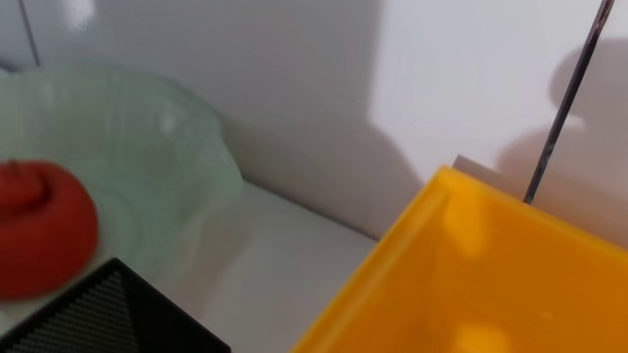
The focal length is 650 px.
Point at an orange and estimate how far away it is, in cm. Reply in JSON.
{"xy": [39, 221], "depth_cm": 37.1}
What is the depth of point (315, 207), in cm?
47.0
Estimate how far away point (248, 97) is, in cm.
43.9
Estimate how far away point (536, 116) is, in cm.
34.3
